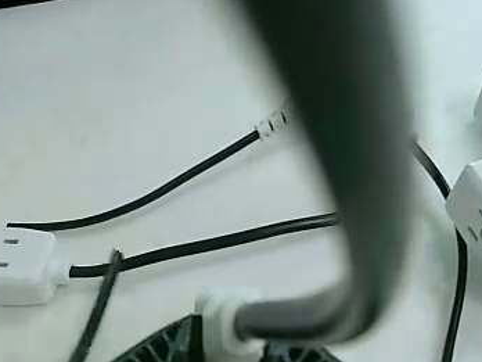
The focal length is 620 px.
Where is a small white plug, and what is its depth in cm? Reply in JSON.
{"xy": [2, 268], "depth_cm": 25.3}
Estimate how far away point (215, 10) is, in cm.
37.2
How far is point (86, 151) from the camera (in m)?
0.312
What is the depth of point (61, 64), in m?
0.356
